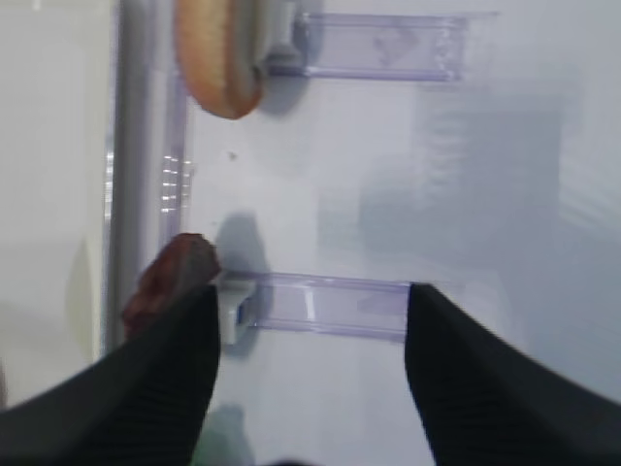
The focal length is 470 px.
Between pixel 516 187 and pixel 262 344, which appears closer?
pixel 516 187

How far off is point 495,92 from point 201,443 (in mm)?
273

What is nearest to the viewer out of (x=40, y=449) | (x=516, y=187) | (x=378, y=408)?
(x=40, y=449)

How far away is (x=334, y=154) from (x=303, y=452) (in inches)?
7.26

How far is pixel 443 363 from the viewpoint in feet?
0.306

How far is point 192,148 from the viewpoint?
0.278 meters

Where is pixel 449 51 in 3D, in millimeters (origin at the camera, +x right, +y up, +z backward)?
(73, 89, -256)

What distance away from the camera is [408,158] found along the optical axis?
0.265 metres

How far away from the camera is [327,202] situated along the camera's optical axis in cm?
27.3

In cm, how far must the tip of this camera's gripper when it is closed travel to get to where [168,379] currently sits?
4.7

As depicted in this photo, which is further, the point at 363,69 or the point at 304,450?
the point at 304,450

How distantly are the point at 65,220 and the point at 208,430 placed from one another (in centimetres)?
15.7

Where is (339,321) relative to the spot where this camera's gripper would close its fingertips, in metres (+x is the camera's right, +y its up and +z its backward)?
(0.016, -0.037, -0.159)

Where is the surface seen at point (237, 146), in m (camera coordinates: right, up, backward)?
(-0.044, 0.042, -0.275)

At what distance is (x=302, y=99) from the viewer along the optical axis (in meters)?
0.267

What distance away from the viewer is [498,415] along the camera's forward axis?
69mm

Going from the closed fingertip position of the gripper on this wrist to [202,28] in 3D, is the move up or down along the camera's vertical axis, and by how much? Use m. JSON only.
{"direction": "up", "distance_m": 0.095}

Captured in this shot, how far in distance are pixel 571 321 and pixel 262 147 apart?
0.200m

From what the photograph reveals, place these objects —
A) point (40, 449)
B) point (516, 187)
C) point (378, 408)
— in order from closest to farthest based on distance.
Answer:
point (40, 449)
point (516, 187)
point (378, 408)

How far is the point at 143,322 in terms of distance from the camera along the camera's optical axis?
0.633 ft

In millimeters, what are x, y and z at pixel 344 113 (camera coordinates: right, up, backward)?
(18, 59, -266)

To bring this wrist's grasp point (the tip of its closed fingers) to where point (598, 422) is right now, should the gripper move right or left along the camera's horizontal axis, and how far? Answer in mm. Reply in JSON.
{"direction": "right", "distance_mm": 37}

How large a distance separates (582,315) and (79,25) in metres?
0.330

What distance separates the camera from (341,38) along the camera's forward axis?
261mm

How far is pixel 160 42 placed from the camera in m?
0.272

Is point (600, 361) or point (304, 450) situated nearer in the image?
point (600, 361)
